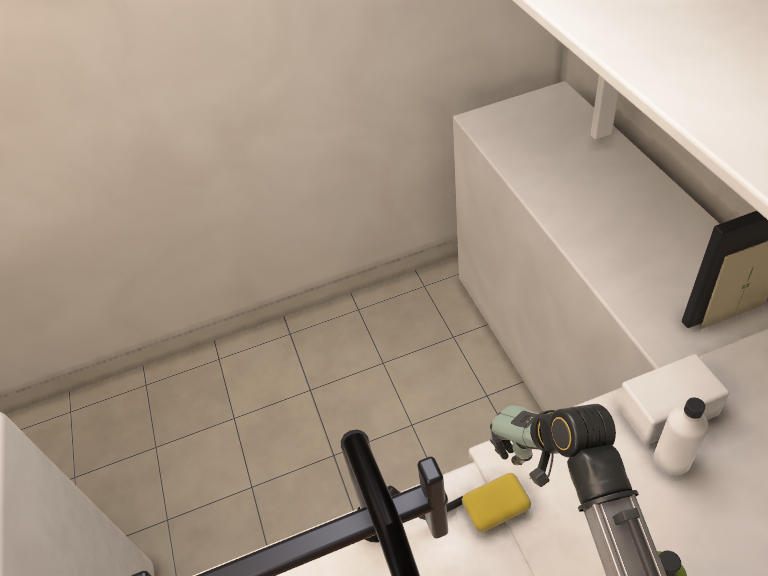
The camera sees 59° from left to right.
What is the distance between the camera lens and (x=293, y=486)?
236.5 cm

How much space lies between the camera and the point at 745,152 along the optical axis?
1.04 meters

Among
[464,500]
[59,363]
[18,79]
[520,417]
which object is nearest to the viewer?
[520,417]

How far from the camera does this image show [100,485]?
244.8cm

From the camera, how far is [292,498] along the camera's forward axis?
2.34m

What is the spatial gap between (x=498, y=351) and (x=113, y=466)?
1.49 meters

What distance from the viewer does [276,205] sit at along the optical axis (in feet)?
8.16

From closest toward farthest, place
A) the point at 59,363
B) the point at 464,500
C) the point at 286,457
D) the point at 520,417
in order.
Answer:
the point at 520,417 < the point at 464,500 < the point at 286,457 < the point at 59,363

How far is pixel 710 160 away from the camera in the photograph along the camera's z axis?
105.3 cm

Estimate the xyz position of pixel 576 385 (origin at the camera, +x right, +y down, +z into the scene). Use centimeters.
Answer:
(58.1, 29.4, 206.3)

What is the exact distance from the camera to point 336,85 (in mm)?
2237

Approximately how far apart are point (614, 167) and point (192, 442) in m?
1.75

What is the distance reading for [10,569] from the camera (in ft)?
4.32

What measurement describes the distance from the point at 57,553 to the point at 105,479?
0.96 m

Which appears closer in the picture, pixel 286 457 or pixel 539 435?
pixel 539 435

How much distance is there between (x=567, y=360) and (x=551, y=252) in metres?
0.36

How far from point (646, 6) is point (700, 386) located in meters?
0.77

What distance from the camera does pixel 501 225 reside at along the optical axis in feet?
7.26

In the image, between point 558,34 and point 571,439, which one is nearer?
point 571,439

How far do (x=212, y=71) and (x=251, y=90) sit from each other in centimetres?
13.7

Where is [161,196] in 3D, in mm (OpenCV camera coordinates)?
(-746, -307, 2292)

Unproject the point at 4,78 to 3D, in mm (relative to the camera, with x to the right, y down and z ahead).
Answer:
(-1034, -571, 1863)

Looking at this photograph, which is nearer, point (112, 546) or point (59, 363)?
point (112, 546)
